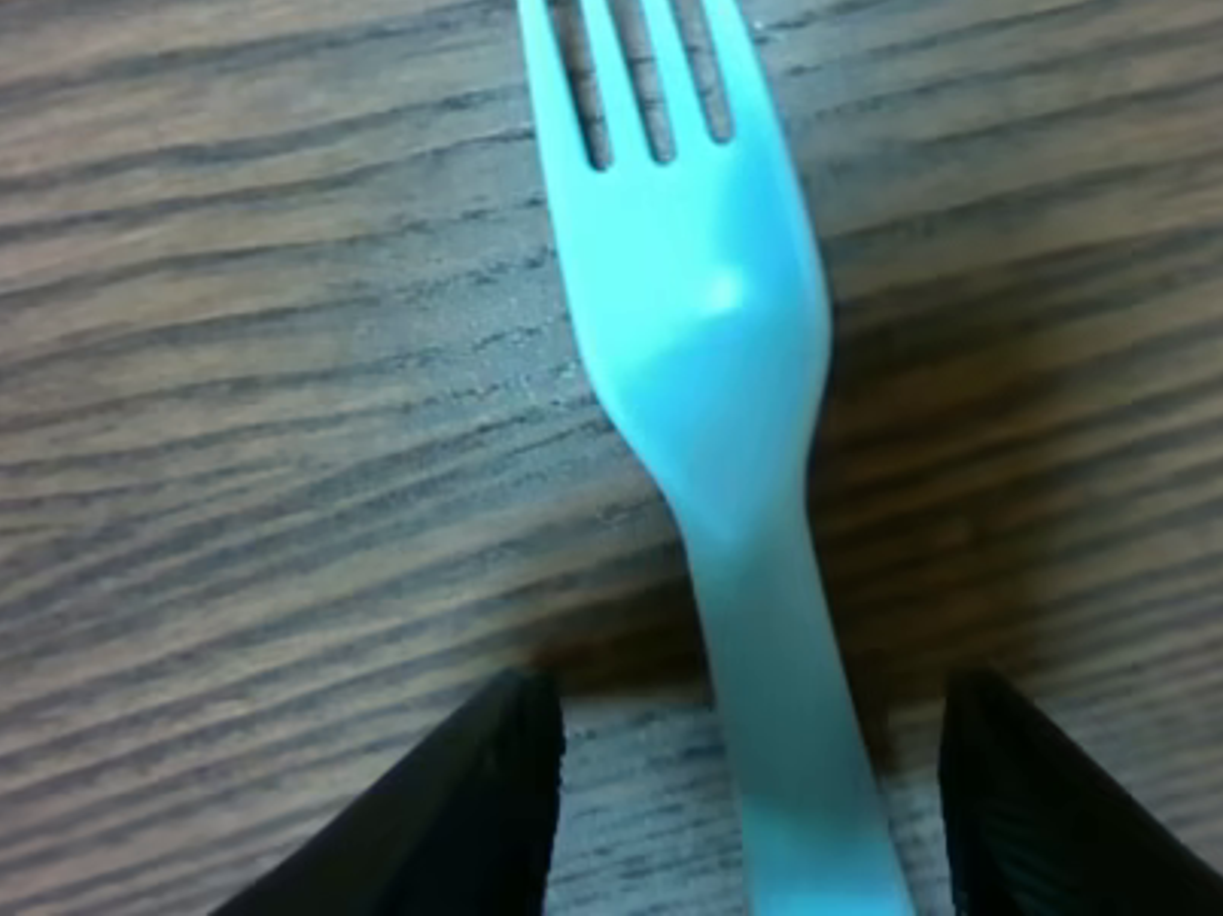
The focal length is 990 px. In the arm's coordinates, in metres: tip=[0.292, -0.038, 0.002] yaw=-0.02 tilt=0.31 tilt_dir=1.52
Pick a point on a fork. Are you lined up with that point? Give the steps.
Fork: at (692, 266)
Spot straight below the gripper: (731, 683)
Gap right in the picture: about -0.004 m
Gap up in the picture: about 0.044 m
Picture right, in the arm's axes = (cos(yaw), sin(yaw)) = (cos(-0.02), sin(-0.02)) = (1.000, -0.020)
Picture up, in the arm's axes = (-sin(yaw), cos(yaw)) = (0.020, 1.000)
Move = gap right * picture right + gap up * picture up = -0.004 * (1.000, -0.020) + 0.044 * (0.020, 1.000) = (-0.003, 0.044) m
New position = tip + move = (0.292, -0.038) + (-0.003, 0.044) = (0.289, 0.006) m
Distance to move = sqrt((-0.003)^2 + 0.044^2) = 0.044 m
Lined up (within 0.02 m)? 0.044 >= 0.02, so no
